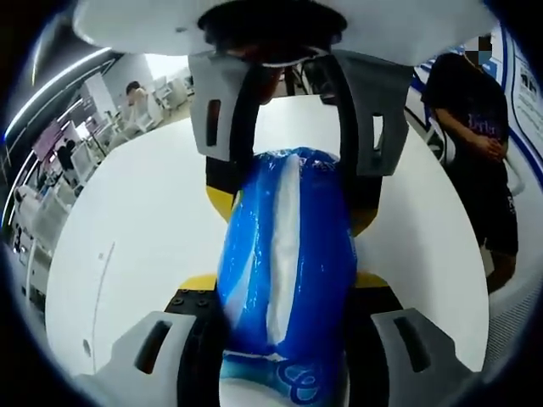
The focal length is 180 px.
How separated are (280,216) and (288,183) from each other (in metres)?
0.021

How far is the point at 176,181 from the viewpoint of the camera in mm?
276

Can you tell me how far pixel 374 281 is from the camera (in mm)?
82

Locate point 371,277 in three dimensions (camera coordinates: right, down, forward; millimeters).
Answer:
(53, 47, 87)

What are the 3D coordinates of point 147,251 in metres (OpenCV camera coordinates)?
(-0.183, 0.075, 0.193)

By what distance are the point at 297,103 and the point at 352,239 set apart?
380 millimetres

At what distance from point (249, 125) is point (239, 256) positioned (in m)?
0.068

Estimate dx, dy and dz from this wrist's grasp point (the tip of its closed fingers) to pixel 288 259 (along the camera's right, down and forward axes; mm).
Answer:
(7, -23, -48)

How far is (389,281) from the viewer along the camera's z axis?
0.427 ft

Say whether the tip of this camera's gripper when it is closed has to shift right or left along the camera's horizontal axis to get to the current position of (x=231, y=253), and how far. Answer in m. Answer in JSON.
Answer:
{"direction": "left", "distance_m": 0.022}

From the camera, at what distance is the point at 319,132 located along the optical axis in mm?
290

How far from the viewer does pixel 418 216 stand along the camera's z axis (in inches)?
6.39

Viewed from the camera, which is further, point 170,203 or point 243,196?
point 170,203

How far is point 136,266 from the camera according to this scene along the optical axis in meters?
0.178

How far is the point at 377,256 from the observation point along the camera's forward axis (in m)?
0.148

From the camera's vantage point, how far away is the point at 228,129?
0.082m

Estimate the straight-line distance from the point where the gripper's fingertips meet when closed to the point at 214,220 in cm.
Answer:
11.6

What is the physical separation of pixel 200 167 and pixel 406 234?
1.029ft

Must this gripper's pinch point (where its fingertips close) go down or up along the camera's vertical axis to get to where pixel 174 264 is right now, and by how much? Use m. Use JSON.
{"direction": "down", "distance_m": 0.029}

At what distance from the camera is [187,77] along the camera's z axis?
10.855 ft

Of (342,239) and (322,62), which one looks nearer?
(322,62)

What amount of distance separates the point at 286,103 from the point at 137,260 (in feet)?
1.431

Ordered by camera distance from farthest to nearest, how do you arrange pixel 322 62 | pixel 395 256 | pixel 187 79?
pixel 187 79, pixel 395 256, pixel 322 62

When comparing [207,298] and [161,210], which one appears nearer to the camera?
[207,298]

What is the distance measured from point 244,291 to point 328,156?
9.8 centimetres

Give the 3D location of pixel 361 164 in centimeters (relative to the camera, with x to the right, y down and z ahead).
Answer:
(4.0, -1.6, 8.0)

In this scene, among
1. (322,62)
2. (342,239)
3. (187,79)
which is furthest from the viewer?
(187,79)
